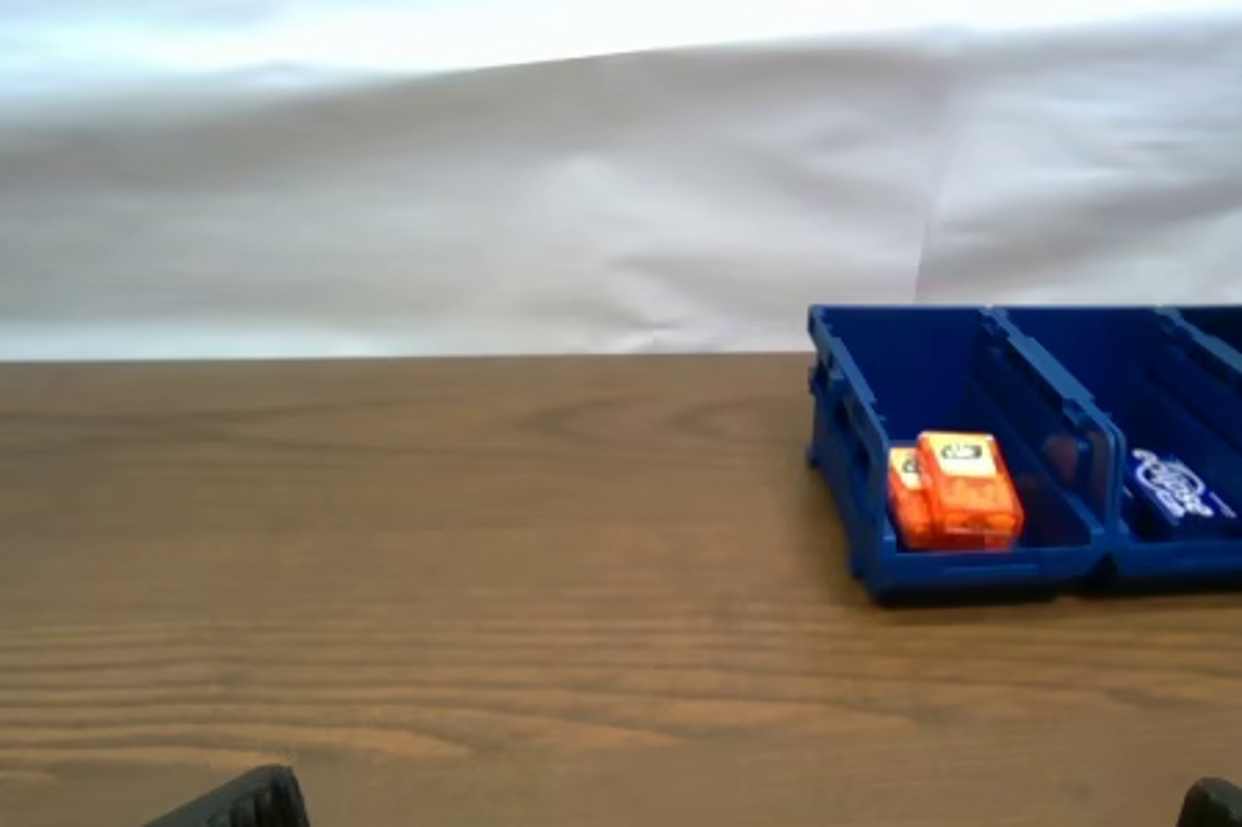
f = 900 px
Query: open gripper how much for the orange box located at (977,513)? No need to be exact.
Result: ~4 cm
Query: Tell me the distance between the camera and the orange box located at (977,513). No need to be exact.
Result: ~38 cm
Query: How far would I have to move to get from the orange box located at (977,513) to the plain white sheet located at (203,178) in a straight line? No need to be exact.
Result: ~48 cm
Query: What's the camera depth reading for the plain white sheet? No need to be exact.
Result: ~53 cm
